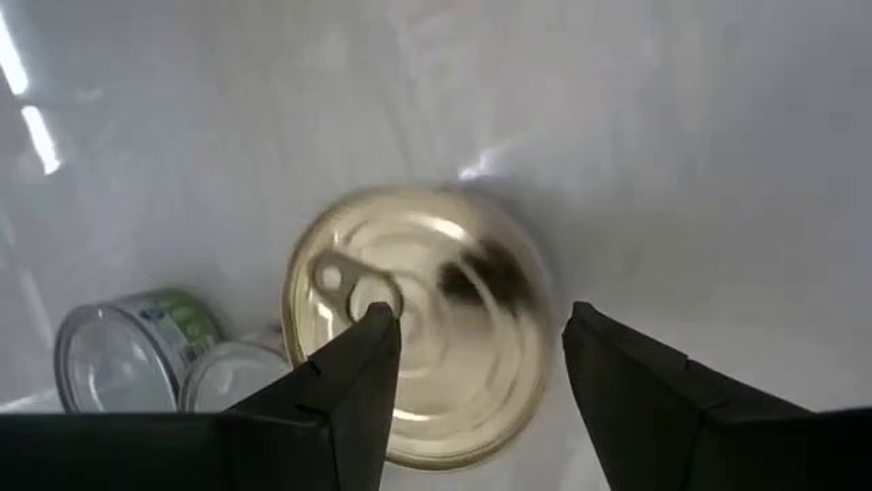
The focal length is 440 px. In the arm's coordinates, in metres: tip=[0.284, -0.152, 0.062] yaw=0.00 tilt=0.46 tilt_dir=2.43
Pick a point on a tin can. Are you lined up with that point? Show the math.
Tin can: pixel (131, 341)
Spot straight below the gripper: (510, 304)
Error right in the picture ≈ -0.174 m
Error up in the picture ≈ -0.027 m
Picture right, in the arm's axes = (cos(yaw), sin(yaw)) = (cos(0.00), sin(0.00)) = (1.000, 0.000)
Picture up, in the arm's axes = (-sin(yaw), cos(yaw)) = (0.000, 1.000)
Move = error right × picture right + error up × picture up = -0.174 × (1.000, 0.000) + (-0.027) × (0.000, 1.000) = (-0.174, -0.027) m
New position = tip + move = (0.284, -0.152) + (-0.174, -0.027) = (0.110, -0.179) m
Distance to move = √((-0.174)² + (-0.027)²) = 0.176 m
Lined up (within 0.02 m)? 0.176 ≥ 0.02, so no
